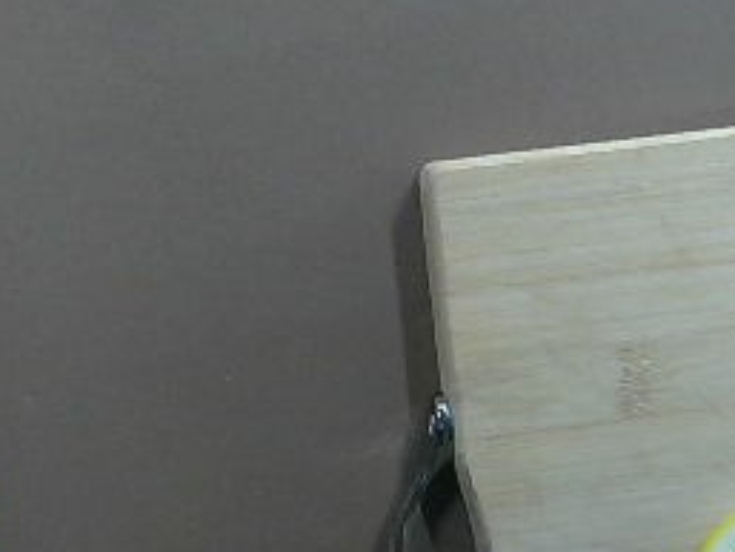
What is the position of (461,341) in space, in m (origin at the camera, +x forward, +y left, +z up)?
(0.357, -0.025, -0.017)

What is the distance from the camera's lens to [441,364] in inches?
14.23

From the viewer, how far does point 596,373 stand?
14.23 inches

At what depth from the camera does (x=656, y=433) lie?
0.364m

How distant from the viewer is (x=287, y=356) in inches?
14.43

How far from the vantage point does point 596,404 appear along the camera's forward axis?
14.25 inches

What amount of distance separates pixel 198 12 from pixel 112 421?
11.3cm

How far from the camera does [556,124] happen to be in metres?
0.371

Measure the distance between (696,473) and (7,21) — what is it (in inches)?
8.74

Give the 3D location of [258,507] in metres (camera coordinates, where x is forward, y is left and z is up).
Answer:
(0.368, 0.030, -0.063)

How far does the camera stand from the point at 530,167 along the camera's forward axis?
357mm

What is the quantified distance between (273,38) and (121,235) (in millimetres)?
68

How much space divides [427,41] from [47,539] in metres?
0.170

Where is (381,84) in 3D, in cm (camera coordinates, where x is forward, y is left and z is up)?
(36.4, -0.4, 5.3)

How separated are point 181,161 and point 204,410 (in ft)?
0.223

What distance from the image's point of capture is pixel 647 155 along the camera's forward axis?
36.0 cm

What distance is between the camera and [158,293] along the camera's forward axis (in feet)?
1.185

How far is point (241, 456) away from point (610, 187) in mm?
124
